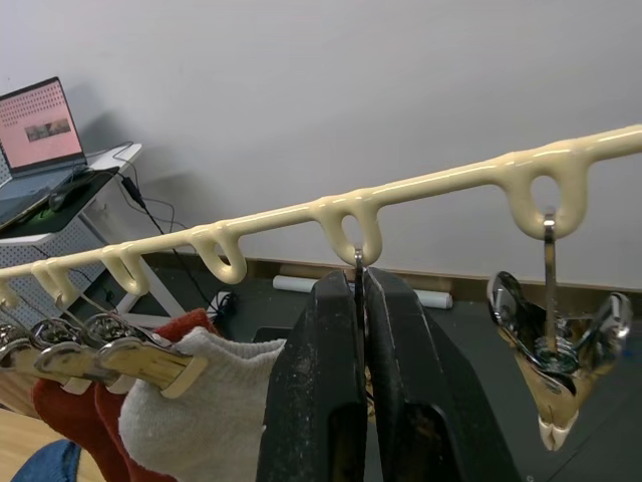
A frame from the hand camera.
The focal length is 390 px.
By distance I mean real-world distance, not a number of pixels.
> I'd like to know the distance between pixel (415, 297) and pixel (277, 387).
About 3.4 centimetres, straight-line.
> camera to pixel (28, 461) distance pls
That's 37.7 centimetres.
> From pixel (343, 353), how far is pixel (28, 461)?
Roughly 46.7 centimetres in a straight line.
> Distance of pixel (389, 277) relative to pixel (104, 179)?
The distance is about 104.6 centimetres.
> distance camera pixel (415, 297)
It's roughly 8.2 centimetres from the lens.
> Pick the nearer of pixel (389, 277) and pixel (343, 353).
Pixel (343, 353) is nearer the lens.
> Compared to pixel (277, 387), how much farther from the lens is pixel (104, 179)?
Pixel (104, 179) is farther by 90.2 centimetres.
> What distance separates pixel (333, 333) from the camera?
That's 7.1 centimetres.
